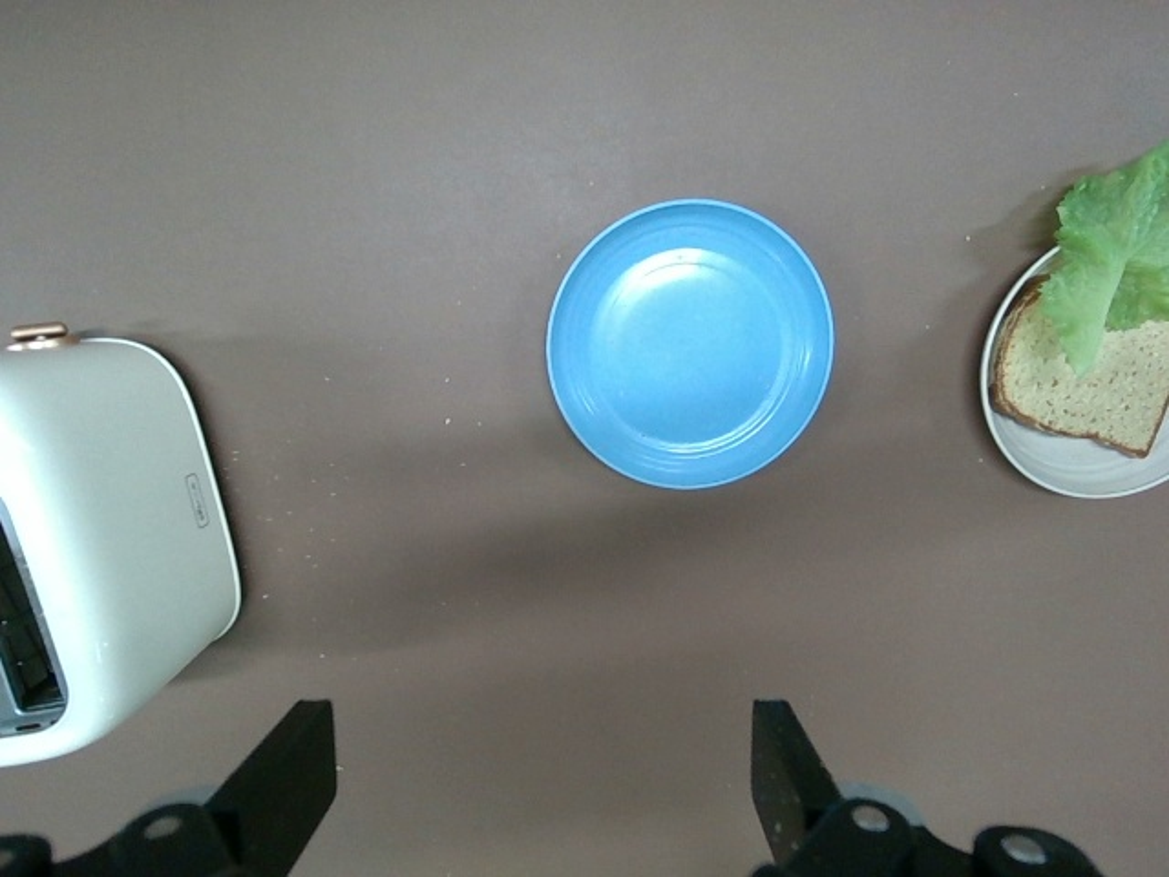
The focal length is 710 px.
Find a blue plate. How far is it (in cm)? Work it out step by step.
Location: (693, 340)
Edges: (690, 200), (690, 488)
Size in the image = 488 - 200 = 288 px
Physical size ~ 20.0 cm
Distance = focal length * physical size / size in the image = 710 * 20.0 / 288 = 49.3 cm
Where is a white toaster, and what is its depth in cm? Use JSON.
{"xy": [110, 530], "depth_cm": 39.0}
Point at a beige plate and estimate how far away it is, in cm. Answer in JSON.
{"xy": [1078, 479], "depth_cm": 52.3}
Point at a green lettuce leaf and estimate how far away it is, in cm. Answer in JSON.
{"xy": [1118, 256], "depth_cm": 46.5}
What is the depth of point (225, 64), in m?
0.46
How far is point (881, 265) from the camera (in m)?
0.50
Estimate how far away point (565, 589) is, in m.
0.55
